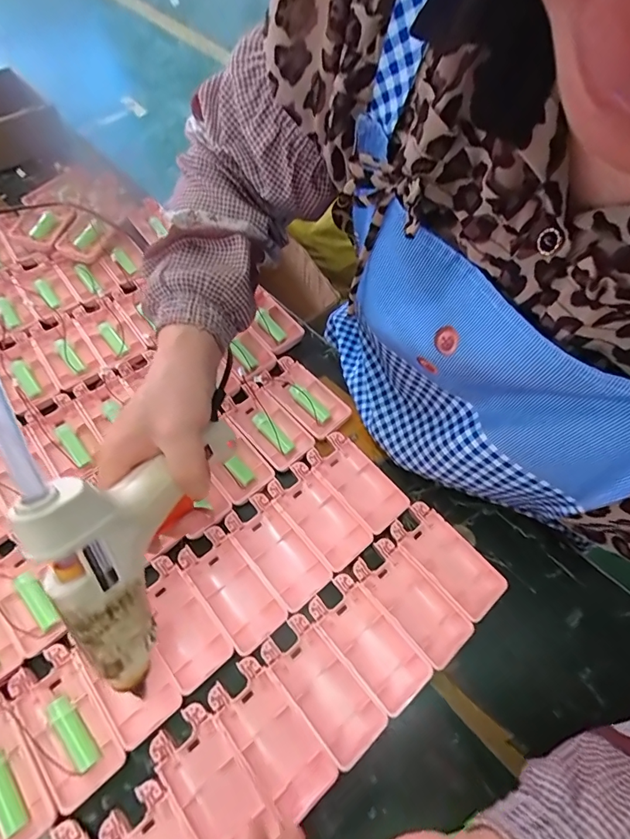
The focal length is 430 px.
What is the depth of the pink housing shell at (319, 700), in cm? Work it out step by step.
Edges: (269, 639), (362, 755)
Real span ≈ 10.7 cm
Apparent span = √((362 − 269)² + (755 − 639)²) = 149 px
Depth = focal length × real span / apparent span = 430 × 10.7 / 149 = 30.9 cm
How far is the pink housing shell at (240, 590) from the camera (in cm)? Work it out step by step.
Edges: (186, 547), (261, 643)
Real span ≈ 9.7 cm
Apparent span = √((261 − 186)² + (643 − 547)²) = 122 px
Depth = focal length × real span / apparent span = 430 × 9.7 / 122 = 34.2 cm
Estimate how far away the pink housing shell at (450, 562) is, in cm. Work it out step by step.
Edges: (409, 509), (497, 602)
Real span ≈ 10.6 cm
Apparent span = √((497 − 409)² + (602 − 509)²) = 128 px
Depth = focal length × real span / apparent span = 430 × 10.6 / 128 = 35.6 cm
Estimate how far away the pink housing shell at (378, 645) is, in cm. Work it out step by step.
Edges: (334, 579), (422, 688)
Real span ≈ 10.6 cm
Apparent span = √((422 − 334)² + (688 − 579)²) = 140 px
Depth = focal length × real span / apparent span = 430 × 10.6 / 140 = 32.6 cm
